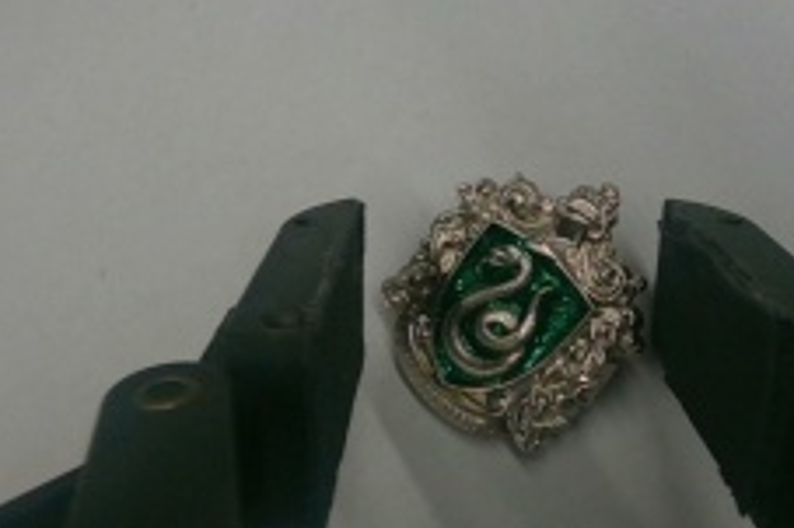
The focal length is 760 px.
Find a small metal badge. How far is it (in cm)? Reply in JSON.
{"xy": [512, 291], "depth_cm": 10.1}
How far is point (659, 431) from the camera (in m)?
0.106
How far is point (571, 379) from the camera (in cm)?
10.0
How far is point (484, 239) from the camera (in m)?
0.103
